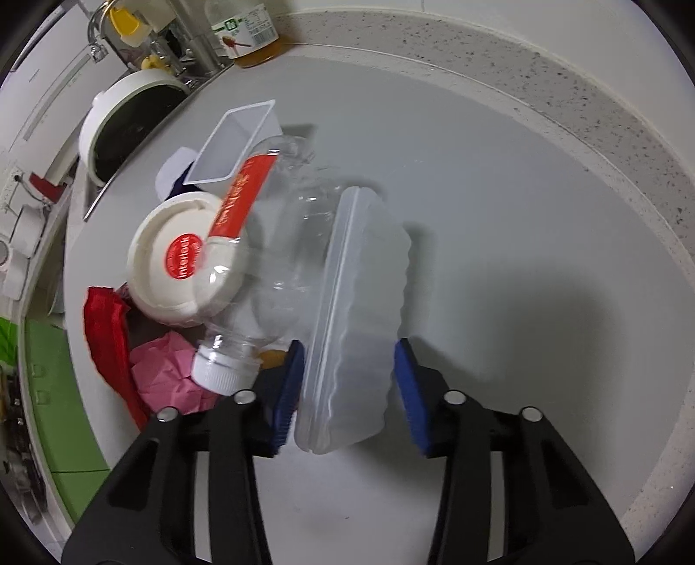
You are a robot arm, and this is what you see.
| the point at (464, 154) depth estimate | 159 millimetres |
| line length the point at (286, 283) to the point at (227, 349) | 58 millimetres |
| the point at (286, 283) rearward offset from the point at (239, 432) | 95 millimetres |
| camera-to-point at (367, 419) distance | 104 millimetres |
| straight-line distance the point at (352, 270) to the point at (464, 154) | 131 millimetres |
| camera range to the point at (227, 349) | 107 millimetres |
| the point at (416, 266) depth from viewpoint | 142 millimetres |
| sensor-to-point at (352, 270) distance | 98 millimetres |
